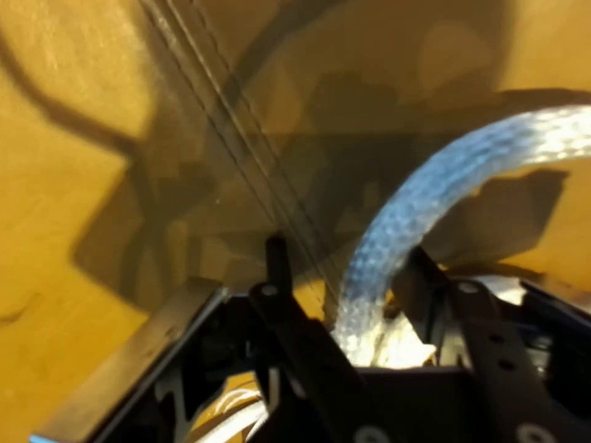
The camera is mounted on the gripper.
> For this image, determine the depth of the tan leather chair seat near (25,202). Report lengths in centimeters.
14.1 cm
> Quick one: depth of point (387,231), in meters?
0.144 m
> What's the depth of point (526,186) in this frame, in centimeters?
15.7 cm
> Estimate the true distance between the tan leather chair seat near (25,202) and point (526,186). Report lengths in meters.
0.165 m
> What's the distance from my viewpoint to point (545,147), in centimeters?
13.7 cm
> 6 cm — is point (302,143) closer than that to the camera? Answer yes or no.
No
